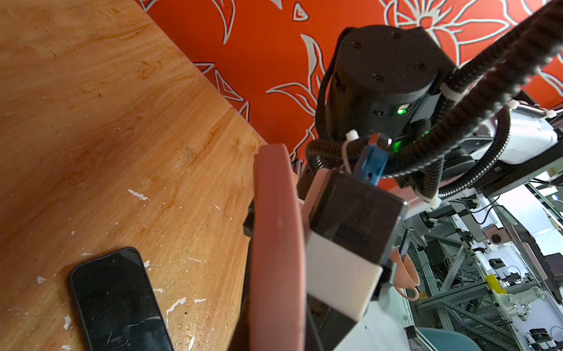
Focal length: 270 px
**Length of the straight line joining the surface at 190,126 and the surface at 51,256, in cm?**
31.1 cm

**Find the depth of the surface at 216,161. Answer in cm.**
54.3 cm

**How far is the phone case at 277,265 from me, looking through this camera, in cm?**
6.2 cm

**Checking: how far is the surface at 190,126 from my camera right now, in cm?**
52.8 cm

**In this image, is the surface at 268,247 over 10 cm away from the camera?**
no

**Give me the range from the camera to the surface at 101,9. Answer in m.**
0.483 m

